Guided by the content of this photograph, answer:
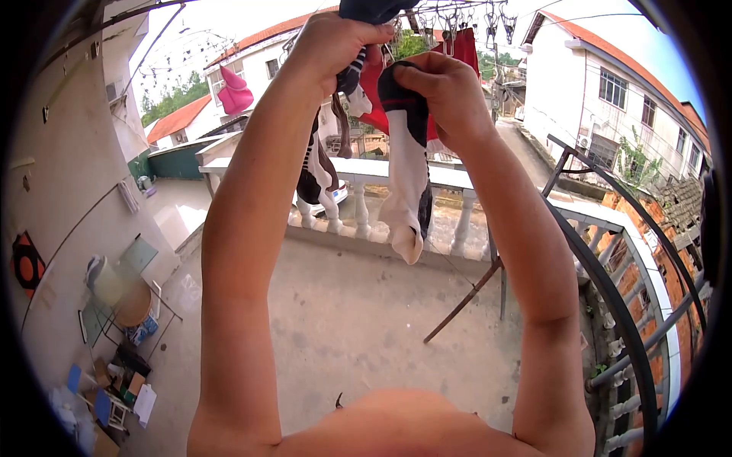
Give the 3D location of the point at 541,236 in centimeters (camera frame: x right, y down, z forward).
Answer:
(17.2, 0.9, 17.7)

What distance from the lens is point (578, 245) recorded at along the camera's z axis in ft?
0.95

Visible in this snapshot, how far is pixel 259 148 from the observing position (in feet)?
0.53

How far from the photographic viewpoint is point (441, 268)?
176.1cm

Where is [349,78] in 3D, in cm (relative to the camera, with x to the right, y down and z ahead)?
(-1.2, -13.8, 18.4)

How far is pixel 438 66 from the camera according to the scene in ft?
0.59

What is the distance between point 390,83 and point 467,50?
0.945 ft

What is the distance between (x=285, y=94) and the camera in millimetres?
150

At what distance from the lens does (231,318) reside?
0.18 metres

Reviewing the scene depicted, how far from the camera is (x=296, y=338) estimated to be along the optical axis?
1.44m

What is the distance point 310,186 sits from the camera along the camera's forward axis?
1.199 feet

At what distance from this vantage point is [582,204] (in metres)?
1.12

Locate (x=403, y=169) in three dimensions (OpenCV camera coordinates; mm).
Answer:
(44, -62, 242)
